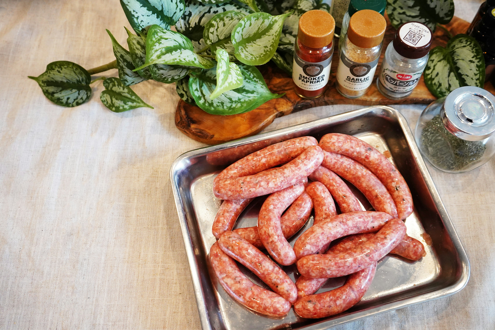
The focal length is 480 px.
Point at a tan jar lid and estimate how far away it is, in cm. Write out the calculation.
Location: (367, 28)
Opposite edges: (352, 43), (381, 14)
Apparent span = sqrt((381 - 352)^2 + (43 - 14)^2) = 41 px
Physical span: about 4.4 cm
Distance from the camera = focal length * physical span / apparent span = 480 * 4.4 / 41 = 51.5 cm
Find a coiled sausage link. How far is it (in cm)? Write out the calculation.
Location: (354, 254)
Opposite edges: (302, 274), (405, 233)
Apparent span = sqrt((405 - 302)^2 + (274 - 233)^2) = 111 px
Physical span: about 11.2 cm
Distance from the camera = focal length * physical span / apparent span = 480 * 11.2 / 111 = 48.4 cm
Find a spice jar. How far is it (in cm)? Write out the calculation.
Location: (360, 53)
Opposite edges: (349, 97), (371, 10)
Apparent span = sqrt((371 - 349)^2 + (97 - 10)^2) = 90 px
Physical span: about 10.3 cm
Distance from the camera = focal length * physical span / apparent span = 480 * 10.3 / 90 = 54.9 cm
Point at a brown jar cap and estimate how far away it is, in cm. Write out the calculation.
Location: (316, 28)
Opposite edges: (306, 46), (325, 11)
Apparent span = sqrt((325 - 306)^2 + (46 - 11)^2) = 40 px
Physical span: about 4.3 cm
Distance from the camera = focal length * physical span / apparent span = 480 * 4.3 / 40 = 51.6 cm
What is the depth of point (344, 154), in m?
0.56
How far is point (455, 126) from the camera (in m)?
0.52
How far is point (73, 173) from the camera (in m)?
0.62
